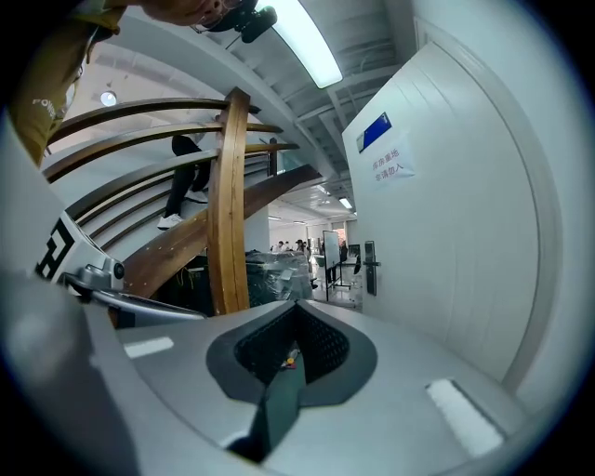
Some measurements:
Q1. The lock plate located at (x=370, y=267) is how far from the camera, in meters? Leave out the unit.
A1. 0.790

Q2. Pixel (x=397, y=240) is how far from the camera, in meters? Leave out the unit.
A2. 0.613

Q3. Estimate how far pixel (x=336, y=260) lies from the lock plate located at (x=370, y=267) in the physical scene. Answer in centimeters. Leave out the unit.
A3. 288.1

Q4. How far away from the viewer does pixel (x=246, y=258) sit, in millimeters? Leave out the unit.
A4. 1272

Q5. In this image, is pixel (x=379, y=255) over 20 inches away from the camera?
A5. Yes

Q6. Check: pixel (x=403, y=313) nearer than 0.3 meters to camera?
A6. No

